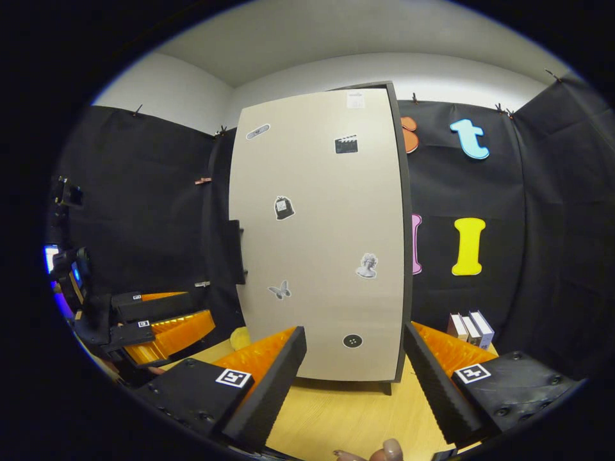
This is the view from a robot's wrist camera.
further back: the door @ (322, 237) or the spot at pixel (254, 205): The spot at pixel (254, 205).
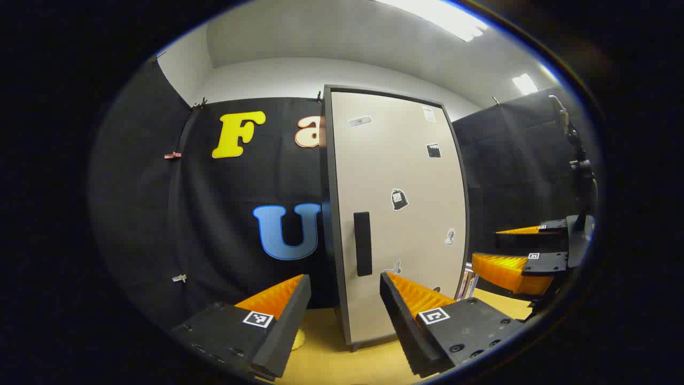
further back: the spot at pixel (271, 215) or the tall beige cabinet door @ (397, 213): The spot at pixel (271, 215).
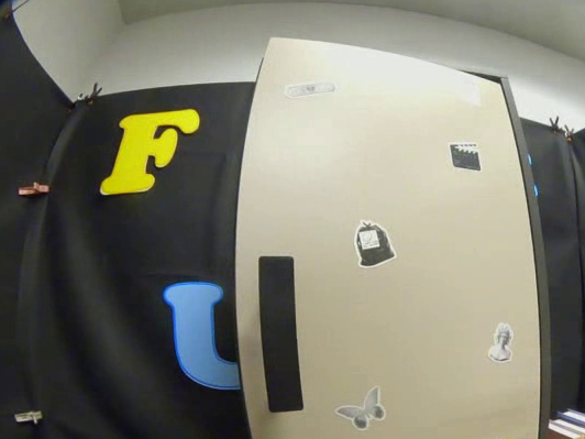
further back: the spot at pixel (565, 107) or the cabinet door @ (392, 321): The spot at pixel (565, 107).
